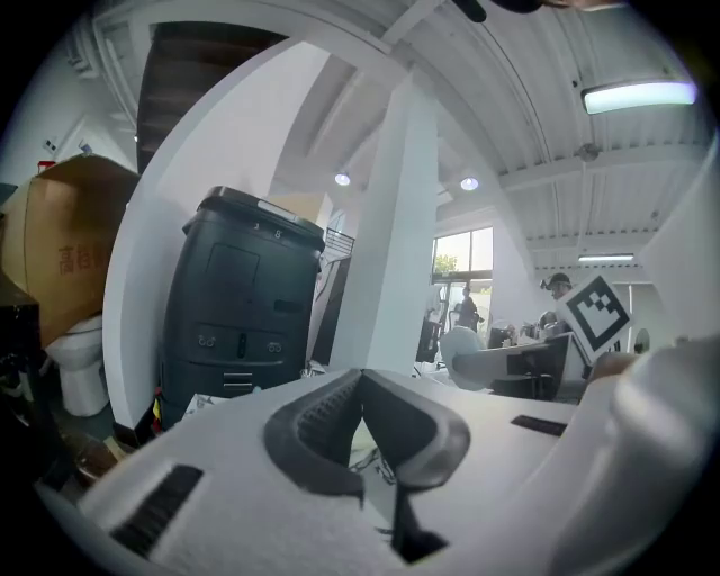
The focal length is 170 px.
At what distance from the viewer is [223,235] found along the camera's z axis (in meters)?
0.447

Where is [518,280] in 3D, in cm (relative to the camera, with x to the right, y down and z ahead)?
(405.6, -16.4, 345.8)

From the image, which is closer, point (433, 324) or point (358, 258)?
point (358, 258)

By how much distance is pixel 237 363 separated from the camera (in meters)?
0.474

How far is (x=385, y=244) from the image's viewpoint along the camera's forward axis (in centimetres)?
49.9

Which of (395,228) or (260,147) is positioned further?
(260,147)

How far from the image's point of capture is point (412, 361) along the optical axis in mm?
535

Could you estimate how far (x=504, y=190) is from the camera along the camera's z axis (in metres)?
1.519

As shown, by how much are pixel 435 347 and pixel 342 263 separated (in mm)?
1254

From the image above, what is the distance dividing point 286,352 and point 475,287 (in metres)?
5.281

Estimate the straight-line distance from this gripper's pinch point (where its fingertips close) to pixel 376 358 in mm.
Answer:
378

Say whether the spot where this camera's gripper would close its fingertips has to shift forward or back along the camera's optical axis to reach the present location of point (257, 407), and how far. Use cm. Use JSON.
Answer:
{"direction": "back", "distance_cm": 5.3}

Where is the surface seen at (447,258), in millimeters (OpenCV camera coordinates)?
(2899, -971, 5303)

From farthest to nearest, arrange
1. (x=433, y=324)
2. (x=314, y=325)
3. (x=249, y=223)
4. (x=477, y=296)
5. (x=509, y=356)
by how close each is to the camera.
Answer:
(x=477, y=296)
(x=433, y=324)
(x=314, y=325)
(x=249, y=223)
(x=509, y=356)

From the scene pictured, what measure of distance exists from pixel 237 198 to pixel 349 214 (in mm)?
5449

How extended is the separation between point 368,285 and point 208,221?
0.566 m

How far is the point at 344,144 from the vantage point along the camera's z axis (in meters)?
3.427

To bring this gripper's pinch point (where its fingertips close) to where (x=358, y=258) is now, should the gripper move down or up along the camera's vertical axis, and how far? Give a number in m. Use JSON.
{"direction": "up", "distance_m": 0.162}

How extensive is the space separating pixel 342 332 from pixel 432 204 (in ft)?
1.965

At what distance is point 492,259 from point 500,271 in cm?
42.4

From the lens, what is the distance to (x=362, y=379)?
3.87 inches

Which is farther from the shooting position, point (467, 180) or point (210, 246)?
point (467, 180)

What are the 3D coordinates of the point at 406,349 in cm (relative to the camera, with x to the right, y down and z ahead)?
(14.7, 20.0, 51.7)

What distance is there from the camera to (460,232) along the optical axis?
490.2 centimetres

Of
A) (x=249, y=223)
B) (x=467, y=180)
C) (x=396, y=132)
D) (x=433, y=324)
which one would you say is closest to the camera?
(x=249, y=223)

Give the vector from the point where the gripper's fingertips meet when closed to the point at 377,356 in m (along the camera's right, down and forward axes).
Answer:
(0.039, 0.142, 0.349)

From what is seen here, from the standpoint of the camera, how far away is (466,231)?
477.7 cm
